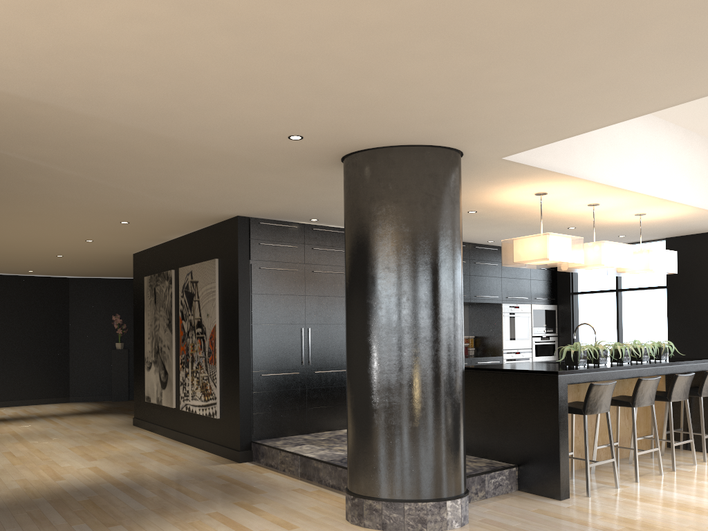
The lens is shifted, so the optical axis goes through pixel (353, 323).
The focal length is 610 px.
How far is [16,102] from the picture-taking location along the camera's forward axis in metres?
3.46

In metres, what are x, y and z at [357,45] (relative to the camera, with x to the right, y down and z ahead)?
(0.02, -1.29, 2.83)

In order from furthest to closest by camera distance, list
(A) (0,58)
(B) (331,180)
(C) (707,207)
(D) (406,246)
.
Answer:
(C) (707,207) > (B) (331,180) > (D) (406,246) > (A) (0,58)

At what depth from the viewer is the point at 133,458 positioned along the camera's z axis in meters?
7.07

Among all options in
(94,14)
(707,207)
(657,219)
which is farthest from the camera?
(657,219)

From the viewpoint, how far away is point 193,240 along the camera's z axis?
7.77 meters

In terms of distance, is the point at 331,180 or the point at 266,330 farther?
the point at 266,330

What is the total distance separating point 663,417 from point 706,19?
5.62 m

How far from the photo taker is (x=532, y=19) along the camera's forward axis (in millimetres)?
2616

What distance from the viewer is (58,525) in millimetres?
4546

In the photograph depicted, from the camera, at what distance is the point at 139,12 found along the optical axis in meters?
2.52

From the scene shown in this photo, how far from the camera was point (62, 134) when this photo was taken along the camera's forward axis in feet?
13.2

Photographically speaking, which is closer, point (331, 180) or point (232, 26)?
point (232, 26)

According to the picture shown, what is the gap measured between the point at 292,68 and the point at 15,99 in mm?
1629

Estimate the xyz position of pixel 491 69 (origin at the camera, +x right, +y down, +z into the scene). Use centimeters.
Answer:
(70, -130, 311)

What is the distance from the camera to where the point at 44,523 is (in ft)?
15.1

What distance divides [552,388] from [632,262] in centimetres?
214

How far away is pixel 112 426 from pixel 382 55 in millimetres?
8309

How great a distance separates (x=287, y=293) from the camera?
7110 mm

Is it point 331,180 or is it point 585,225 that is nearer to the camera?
point 331,180

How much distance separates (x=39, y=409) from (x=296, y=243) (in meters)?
7.82

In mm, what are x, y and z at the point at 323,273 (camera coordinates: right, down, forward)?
(-366, -614, 7419)

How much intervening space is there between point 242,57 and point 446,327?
228 cm
